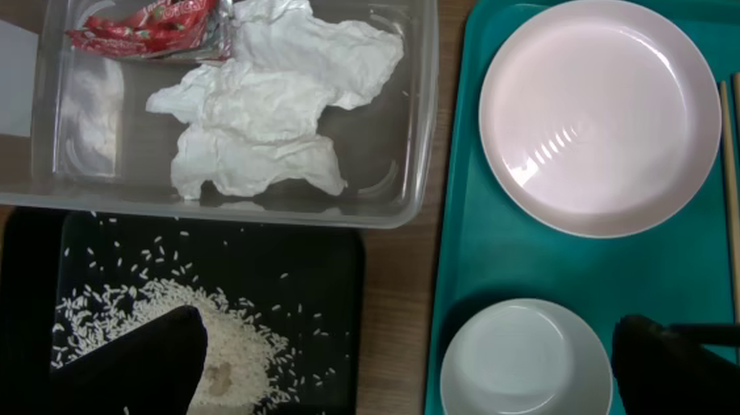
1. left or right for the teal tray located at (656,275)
right
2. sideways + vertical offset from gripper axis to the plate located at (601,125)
right 15.5 cm / down 4.1 cm
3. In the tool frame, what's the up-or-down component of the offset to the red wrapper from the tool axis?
up 3.4 cm
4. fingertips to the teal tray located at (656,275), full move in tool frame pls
right 20.0 cm / down 15.0 cm / forward 20.6 cm
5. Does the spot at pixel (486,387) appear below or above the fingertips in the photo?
below
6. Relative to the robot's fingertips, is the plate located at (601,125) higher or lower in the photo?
higher
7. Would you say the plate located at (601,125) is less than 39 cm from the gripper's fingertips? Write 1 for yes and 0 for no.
1
